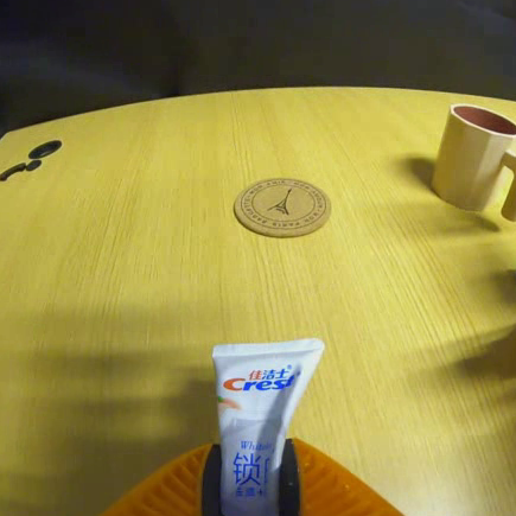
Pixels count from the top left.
**Question:** In a swap of the toothpaste tube and the cup, is the cup's trip across the image toward the right or left? Format: JSON
**Answer:** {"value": "left"}

**Question:** If this photo were mirrored left-to-right, would the toothpaste tube then appear to the left of the cup? Format: JSON
**Answer:** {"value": "no"}

**Question:** Treating the image as a 2D array with row 0 at the bottom, is the cup in a lower-numbered row than the toothpaste tube? Format: JSON
**Answer:** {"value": "no"}

**Question:** If the camera may only move in a straight line, which of the cup or the toothpaste tube is the longer trip to bump? Format: JSON
**Answer:** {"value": "the cup"}

